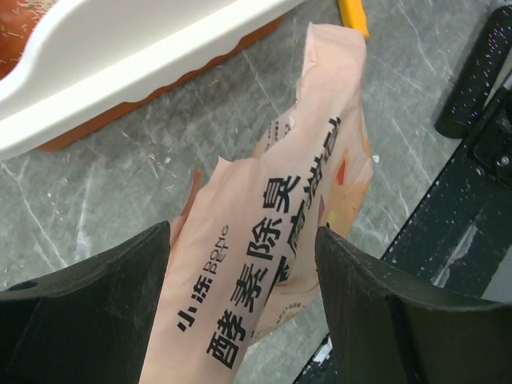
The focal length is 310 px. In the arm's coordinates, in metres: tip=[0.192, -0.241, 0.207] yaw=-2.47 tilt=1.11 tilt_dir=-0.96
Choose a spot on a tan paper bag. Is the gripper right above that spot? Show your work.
Tan paper bag: pixel (244, 231)
Spot straight below the gripper: (237, 237)
Offset right in the image ~ 0.004 m
Offset up in the image ~ 0.003 m
Image right, in the arm's axes = (cos(yaw), sin(yaw)) = (cos(-2.47), sin(-2.47)) = (-0.783, -0.622)
Image up, in the arm's axes = (-sin(yaw), cos(yaw)) = (0.622, -0.783)
Move = offset right * image right + offset up * image up = 0.004 * (-0.783, -0.622) + 0.003 * (0.622, -0.783) = (-0.001, -0.005) m
Target = tip + move = (0.192, -0.241) + (-0.001, -0.005) = (0.191, -0.246) m
Length of the move = sqrt((-0.001)**2 + (-0.005)**2) = 0.005 m
Lined up (within 0.02 m)? 0.005 < 0.02, so yes
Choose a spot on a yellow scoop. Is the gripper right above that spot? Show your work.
Yellow scoop: pixel (353, 15)
Spot straight below the gripper: (237, 237)
Offset right in the image ~ 0.141 m
Offset up in the image ~ 0.283 m
Image right, in the arm's axes = (cos(yaw), sin(yaw)) = (cos(-2.47), sin(-2.47)) = (-0.783, -0.622)
Image up, in the arm's axes = (-sin(yaw), cos(yaw)) = (0.622, -0.783)
Move = offset right * image right + offset up * image up = 0.141 * (-0.783, -0.622) + 0.283 * (0.622, -0.783) = (0.066, -0.309) m
Target = tip + move = (0.192, -0.241) + (0.066, -0.309) = (0.258, -0.550) m
Length of the move = sqrt(0.066**2 + (-0.309)**2) = 0.316 m
Lined up (within 0.02 m)? 0.316 >= 0.02, so no
